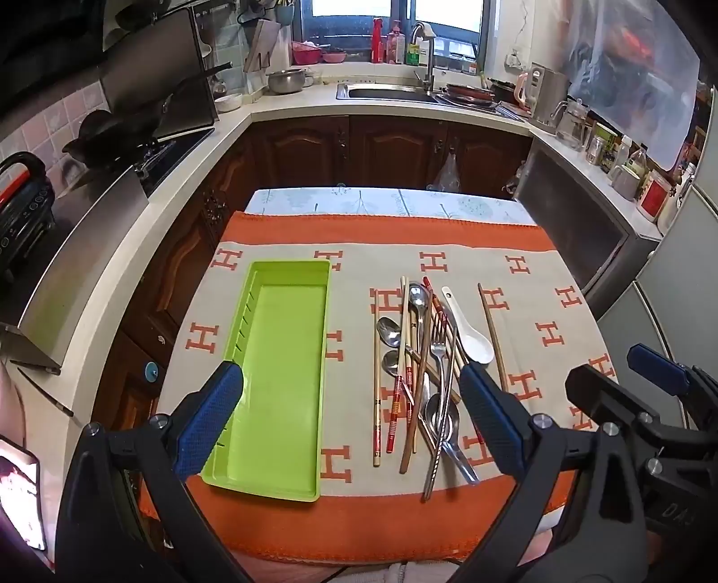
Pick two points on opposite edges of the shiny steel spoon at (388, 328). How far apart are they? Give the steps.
Physical span ≈ 3.8 cm
Edge pixels: (388, 317), (388, 345)
Apparent span = 345 − 317 = 28 px
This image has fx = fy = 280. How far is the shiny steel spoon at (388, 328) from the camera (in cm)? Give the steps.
Distance from the camera = focal length × physical span ÷ apparent span = 280 × 3.8 ÷ 28 = 38.0 cm
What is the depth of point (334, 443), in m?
0.26
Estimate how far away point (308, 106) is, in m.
0.79
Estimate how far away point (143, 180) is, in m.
0.45
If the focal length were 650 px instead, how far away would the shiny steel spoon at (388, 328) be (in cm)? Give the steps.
Distance from the camera = focal length × physical span ÷ apparent span = 650 × 3.8 ÷ 28 = 88.2 cm
